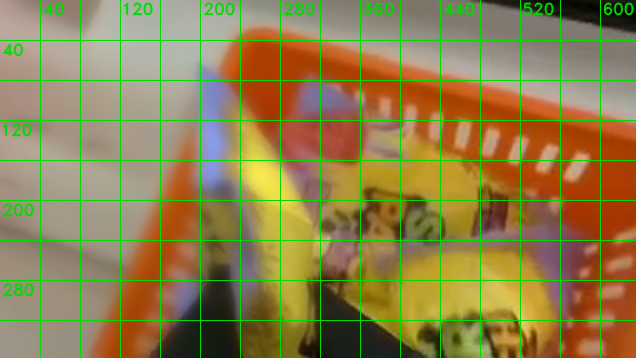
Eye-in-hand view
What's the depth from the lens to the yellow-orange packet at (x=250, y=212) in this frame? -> 9.0 cm.
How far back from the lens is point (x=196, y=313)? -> 8.4 cm.
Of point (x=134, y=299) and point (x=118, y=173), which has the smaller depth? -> Point (x=134, y=299).
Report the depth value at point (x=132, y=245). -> 22.7 cm.
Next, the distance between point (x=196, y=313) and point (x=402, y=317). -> 7.5 cm.
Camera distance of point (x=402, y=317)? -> 15.1 cm.
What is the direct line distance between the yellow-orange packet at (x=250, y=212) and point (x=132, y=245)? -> 15.0 cm.
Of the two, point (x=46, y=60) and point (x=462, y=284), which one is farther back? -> Point (x=46, y=60).
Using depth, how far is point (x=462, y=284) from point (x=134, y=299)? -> 7.8 cm.
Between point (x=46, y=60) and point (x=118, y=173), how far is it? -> 6.1 cm.
